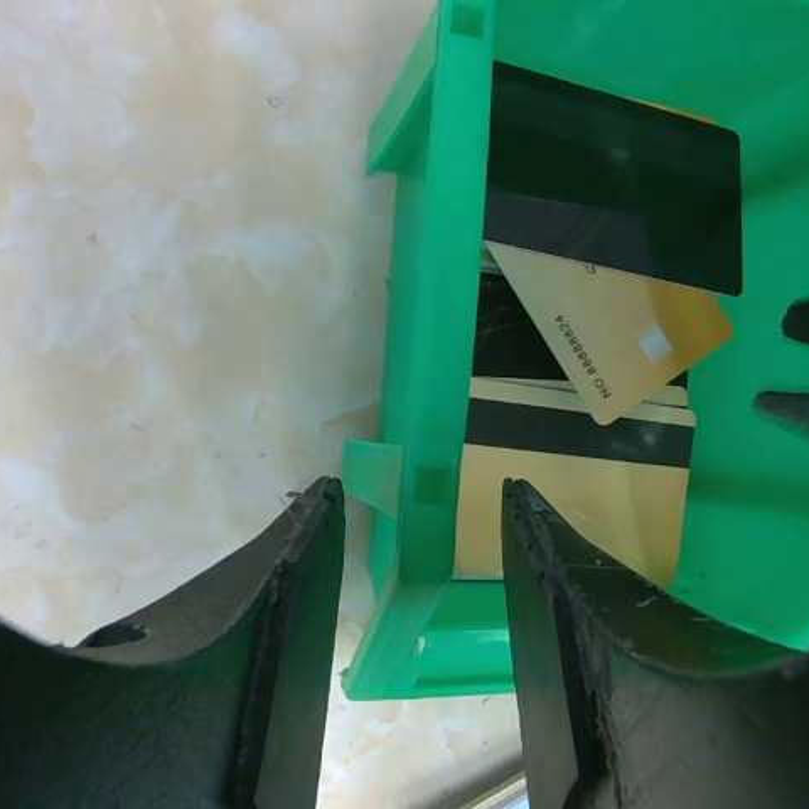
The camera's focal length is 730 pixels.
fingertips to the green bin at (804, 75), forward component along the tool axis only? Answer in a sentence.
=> The approach depth from the fingertips to the green bin is about 10.7 centimeters.
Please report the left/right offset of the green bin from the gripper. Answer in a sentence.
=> The lateral offset of the green bin from the gripper fingertips is 10.0 centimeters to the right.
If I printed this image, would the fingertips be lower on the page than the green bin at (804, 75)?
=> Yes.
